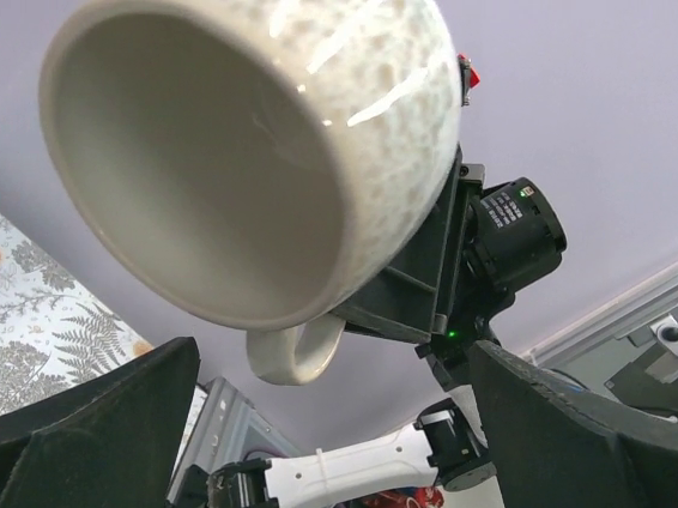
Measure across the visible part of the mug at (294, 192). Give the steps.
Real span ≈ 9.2 cm
Endpoints: (67, 192), (439, 192)
Span in pixels = 439 − 67 = 372 px
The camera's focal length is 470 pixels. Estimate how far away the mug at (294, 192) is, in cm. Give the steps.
Distance = focal length × real span ÷ span in pixels = 470 × 9.2 ÷ 372 = 11.6 cm
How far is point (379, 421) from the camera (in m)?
0.874
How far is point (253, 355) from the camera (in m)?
0.146
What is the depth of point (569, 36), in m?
0.579
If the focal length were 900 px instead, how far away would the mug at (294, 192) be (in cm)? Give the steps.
Distance = focal length × real span ÷ span in pixels = 900 × 9.2 ÷ 372 = 22.3 cm
